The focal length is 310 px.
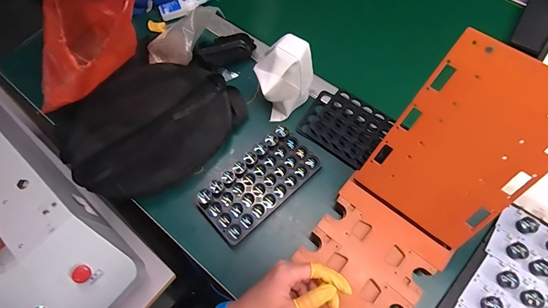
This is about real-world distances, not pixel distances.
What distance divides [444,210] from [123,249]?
1.809ft

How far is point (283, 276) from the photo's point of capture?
37.3 centimetres

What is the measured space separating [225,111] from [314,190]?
0.205 metres

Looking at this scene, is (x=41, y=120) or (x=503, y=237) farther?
(x=41, y=120)

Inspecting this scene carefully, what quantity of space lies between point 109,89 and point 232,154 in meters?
0.242

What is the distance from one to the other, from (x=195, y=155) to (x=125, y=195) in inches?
5.15

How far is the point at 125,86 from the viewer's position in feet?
1.762

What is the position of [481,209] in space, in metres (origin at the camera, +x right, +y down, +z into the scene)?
(0.257, 0.069, 0.407)

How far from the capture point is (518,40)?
2.038 ft

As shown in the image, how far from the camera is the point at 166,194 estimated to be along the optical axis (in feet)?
1.659

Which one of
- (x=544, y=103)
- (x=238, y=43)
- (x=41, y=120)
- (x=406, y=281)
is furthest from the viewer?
(x=41, y=120)

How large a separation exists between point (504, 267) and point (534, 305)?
55 mm

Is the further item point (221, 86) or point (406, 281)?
point (221, 86)

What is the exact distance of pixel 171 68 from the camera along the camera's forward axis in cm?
56.7

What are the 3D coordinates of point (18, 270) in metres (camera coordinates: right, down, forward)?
(-0.413, 0.189, 0.485)

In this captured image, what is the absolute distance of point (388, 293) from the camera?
1.406ft

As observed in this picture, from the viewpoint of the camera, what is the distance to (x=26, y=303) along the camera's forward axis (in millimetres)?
496

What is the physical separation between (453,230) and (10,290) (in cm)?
67.2

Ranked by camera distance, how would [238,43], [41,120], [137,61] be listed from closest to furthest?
1. [137,61]
2. [238,43]
3. [41,120]

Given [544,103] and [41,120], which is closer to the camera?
[544,103]

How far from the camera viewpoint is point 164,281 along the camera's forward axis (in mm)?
665

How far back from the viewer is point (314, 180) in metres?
0.523

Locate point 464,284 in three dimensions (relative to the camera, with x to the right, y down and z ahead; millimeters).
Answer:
(267, 184, 459)
